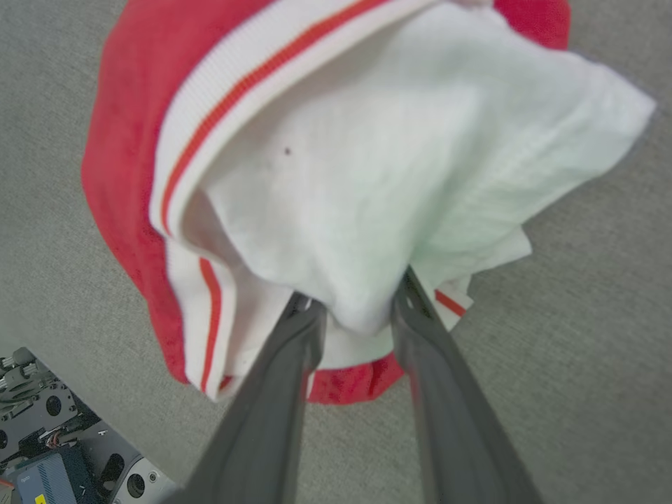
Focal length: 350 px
Question: Depth of point (186, 394) from the viewer? Round it. Tell me briefly.
Answer: Looks like 0.17 metres.

Question: what is distance of point (1, 365) to the camera
Round it. Tell me briefly.
Answer: 0.43 metres.

Question: Based on this photo, what's the distance between point (186, 394) and point (1, 365)? Round it. Tell me briefly.
Answer: Looks like 0.43 metres.

Question: For point (33, 359) and point (79, 323), whose distance to the camera is larger? Tell me briefly.
Answer: Point (33, 359) is further away.

Question: Point (610, 32) vs point (100, 260): is the first one farther from the camera?
Answer: No

Question: Estimate the distance from the camera to point (647, 350). Round it. Tell me briefly.
Answer: 0.12 metres or so.

